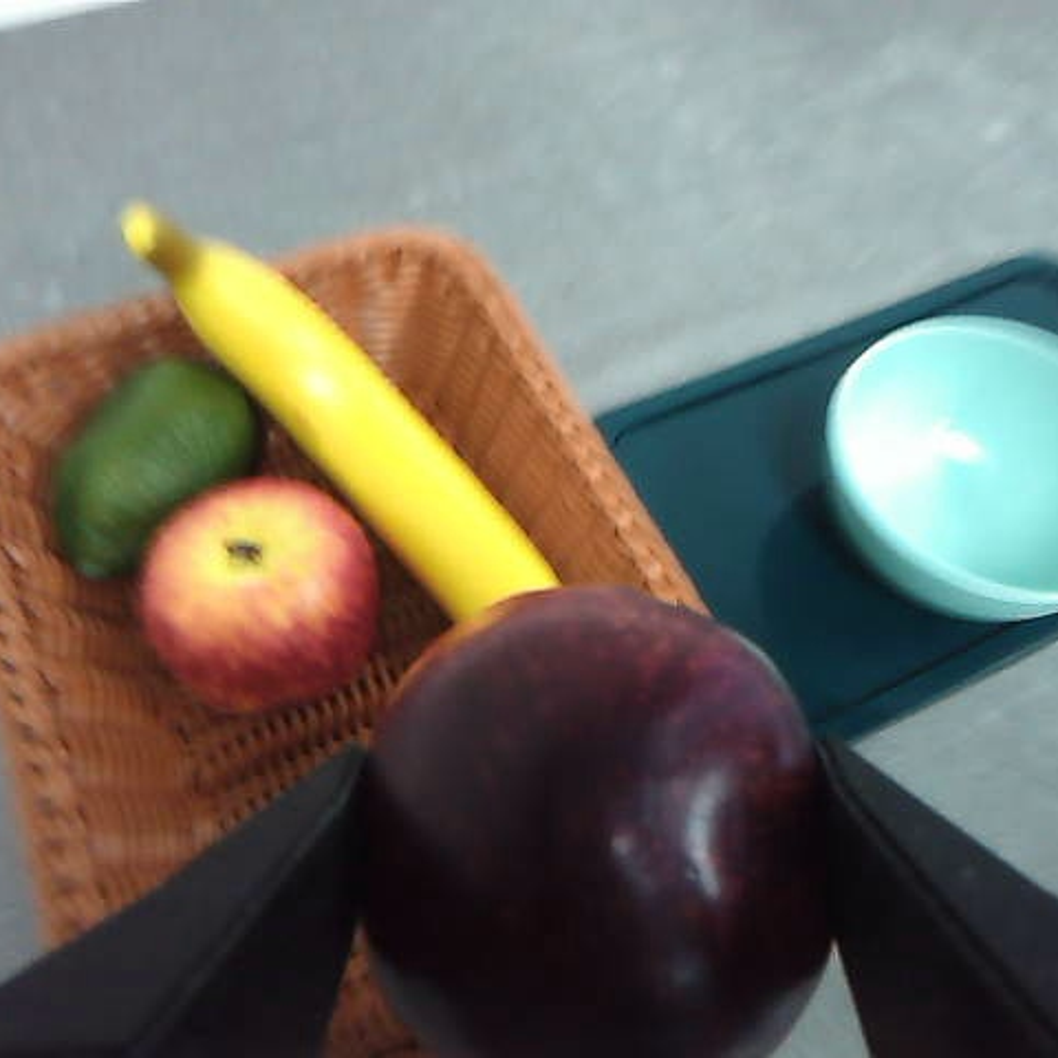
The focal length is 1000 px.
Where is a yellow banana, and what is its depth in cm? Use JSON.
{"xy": [340, 413], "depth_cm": 33.6}
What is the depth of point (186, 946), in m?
0.08
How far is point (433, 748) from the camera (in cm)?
10.2
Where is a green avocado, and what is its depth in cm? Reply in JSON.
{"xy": [153, 450], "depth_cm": 32.6}
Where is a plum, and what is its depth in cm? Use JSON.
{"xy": [598, 825], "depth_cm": 9.2}
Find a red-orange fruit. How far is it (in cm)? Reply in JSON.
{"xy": [256, 591], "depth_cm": 28.9}
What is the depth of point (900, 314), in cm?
46.6
